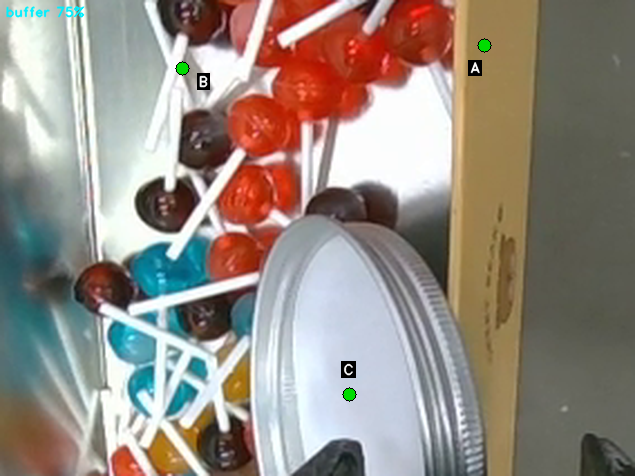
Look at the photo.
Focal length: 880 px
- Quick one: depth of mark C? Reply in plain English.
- 17.8 cm from the camera.
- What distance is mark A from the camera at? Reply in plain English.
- It's roughly 14.7 cm from the lens.
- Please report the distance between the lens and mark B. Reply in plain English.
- Approximately 21.6 cm.
